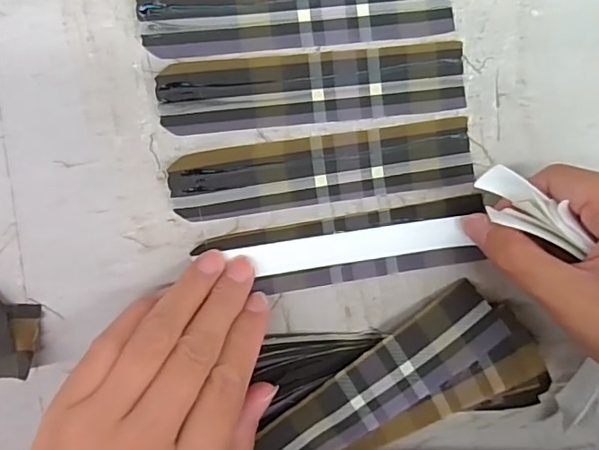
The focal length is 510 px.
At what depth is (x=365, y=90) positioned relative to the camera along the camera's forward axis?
236 millimetres

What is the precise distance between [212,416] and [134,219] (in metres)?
0.091

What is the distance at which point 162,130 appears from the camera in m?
0.225

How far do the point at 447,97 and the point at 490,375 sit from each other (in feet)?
0.435

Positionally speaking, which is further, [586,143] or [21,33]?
[586,143]

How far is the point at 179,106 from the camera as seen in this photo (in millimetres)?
224

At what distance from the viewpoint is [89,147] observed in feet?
0.722

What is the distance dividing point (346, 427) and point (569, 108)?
0.188 meters

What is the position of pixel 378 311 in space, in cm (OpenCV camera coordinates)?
(3.8, 4.1, 25.8)

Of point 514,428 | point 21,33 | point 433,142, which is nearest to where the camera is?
point 21,33

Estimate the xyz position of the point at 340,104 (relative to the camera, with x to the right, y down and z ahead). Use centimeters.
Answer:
(1.9, -5.7, 23.6)

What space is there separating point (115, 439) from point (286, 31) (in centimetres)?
17.8

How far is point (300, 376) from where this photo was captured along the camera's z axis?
243 millimetres

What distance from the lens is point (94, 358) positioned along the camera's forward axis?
0.204m

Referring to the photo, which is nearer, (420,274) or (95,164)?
(95,164)

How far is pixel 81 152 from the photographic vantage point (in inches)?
8.65

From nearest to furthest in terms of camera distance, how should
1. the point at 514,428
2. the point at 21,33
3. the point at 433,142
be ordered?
the point at 21,33 → the point at 433,142 → the point at 514,428

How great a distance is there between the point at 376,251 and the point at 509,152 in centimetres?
8.2

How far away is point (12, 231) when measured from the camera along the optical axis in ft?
0.728

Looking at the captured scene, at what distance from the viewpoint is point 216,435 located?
20.1 centimetres

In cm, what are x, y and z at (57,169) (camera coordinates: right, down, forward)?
(-10.6, -2.5, 21.9)

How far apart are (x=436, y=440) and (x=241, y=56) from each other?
21.4 centimetres

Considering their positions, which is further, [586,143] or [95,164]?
[586,143]
